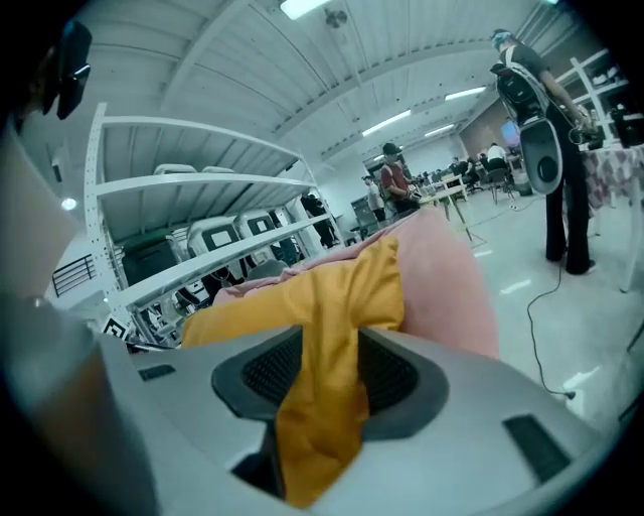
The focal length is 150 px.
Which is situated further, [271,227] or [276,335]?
[271,227]

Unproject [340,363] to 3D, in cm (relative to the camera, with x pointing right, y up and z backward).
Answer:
(1.1, -8.8, -10.7)

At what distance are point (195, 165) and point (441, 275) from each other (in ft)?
5.310

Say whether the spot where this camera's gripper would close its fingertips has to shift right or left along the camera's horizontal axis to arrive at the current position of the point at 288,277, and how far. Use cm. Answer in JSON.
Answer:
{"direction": "left", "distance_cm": 7.8}

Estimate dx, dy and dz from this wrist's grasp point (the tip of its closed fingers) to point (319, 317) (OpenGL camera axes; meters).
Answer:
(0.001, -0.001, -0.015)

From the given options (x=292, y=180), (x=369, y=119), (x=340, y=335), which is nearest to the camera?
(x=340, y=335)

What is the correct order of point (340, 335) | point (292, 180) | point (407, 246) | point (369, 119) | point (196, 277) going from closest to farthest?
point (340, 335) → point (407, 246) → point (196, 277) → point (292, 180) → point (369, 119)

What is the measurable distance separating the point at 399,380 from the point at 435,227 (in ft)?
0.516

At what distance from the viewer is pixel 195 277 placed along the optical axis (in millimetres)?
880

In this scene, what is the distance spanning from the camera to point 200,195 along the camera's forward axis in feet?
2.461

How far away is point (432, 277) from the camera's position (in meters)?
0.130

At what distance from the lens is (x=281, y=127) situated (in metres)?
2.192

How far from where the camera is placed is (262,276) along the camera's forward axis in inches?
58.09

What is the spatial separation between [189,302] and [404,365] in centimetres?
140.2

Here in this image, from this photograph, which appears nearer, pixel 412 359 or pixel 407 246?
pixel 412 359

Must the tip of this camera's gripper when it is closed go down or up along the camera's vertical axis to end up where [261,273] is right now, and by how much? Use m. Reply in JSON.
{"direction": "down", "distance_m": 0.150}

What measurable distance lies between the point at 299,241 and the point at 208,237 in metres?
1.553

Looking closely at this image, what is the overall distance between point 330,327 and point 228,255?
705 mm

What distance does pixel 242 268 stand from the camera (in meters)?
1.352

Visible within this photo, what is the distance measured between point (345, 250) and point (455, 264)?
0.164 m

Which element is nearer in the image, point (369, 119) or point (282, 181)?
point (282, 181)

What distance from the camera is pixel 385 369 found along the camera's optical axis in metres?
0.076

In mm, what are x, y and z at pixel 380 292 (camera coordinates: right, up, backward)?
(45, -33, -122)

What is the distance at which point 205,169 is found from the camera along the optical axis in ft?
2.642

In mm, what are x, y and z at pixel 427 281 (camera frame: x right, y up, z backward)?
(99, -27, -133)

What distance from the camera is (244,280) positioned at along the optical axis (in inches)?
52.73

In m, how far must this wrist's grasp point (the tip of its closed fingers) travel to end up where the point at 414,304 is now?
0.100
